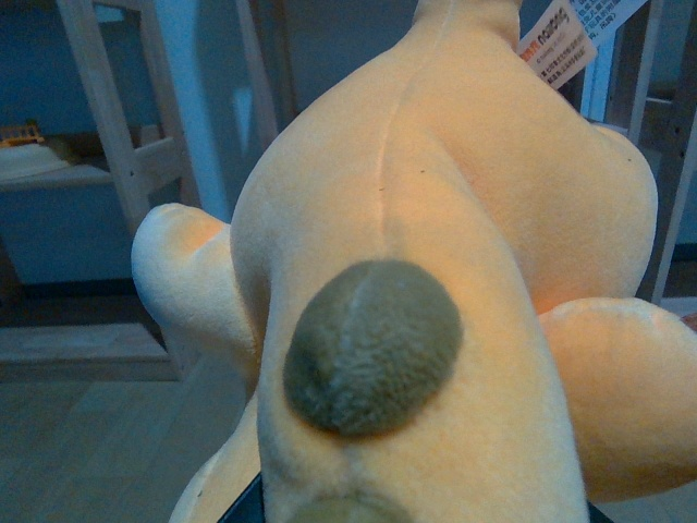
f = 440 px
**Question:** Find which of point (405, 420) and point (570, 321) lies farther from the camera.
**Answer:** point (570, 321)

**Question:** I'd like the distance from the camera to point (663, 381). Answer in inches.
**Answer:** approx. 3.0 inches

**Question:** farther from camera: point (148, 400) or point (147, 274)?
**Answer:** point (148, 400)

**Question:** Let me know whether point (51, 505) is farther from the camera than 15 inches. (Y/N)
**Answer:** Y

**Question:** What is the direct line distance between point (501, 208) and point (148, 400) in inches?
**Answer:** approx. 38.6 inches

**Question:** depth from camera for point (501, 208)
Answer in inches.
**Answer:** approx. 3.5 inches

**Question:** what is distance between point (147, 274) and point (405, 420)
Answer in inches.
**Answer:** approx. 3.9 inches

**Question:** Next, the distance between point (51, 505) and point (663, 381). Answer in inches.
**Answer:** approx. 36.5 inches

